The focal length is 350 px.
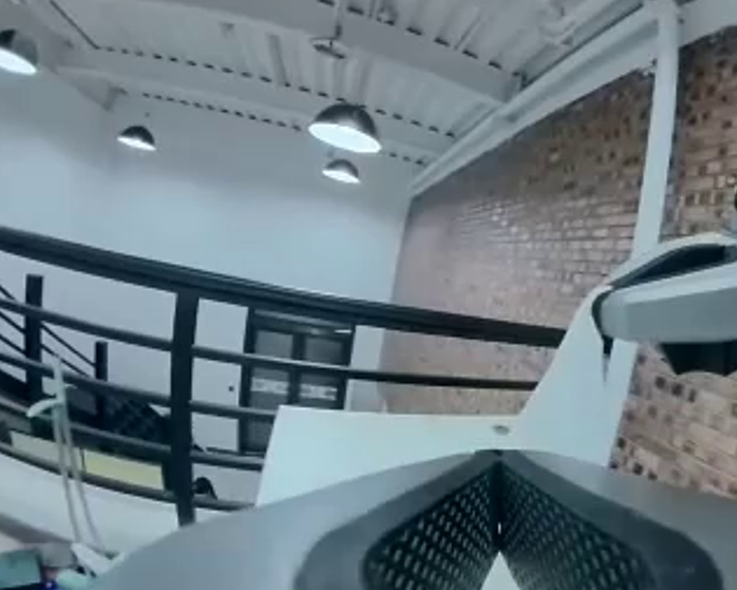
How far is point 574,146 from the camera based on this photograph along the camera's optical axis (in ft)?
5.753

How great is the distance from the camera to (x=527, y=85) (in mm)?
2599

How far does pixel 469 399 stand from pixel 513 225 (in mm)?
1393

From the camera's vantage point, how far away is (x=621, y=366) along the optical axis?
1.033 metres

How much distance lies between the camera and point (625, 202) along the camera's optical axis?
50.64 inches

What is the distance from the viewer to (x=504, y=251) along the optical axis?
2.463 m

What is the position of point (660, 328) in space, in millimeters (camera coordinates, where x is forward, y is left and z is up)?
(121, -128, -17)

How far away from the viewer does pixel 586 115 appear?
1.662 meters

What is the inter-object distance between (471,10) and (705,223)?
7.365 ft

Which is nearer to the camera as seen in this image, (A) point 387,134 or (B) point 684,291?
(B) point 684,291

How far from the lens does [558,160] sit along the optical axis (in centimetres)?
191.5

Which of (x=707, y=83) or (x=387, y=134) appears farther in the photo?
(x=387, y=134)

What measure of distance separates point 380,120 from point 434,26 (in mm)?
2191

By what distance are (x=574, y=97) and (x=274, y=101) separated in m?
3.790

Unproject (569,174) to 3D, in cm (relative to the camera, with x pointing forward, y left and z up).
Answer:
(176.8, -114.3, 72.8)

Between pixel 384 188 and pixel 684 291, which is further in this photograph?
pixel 384 188

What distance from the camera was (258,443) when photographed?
6337 millimetres
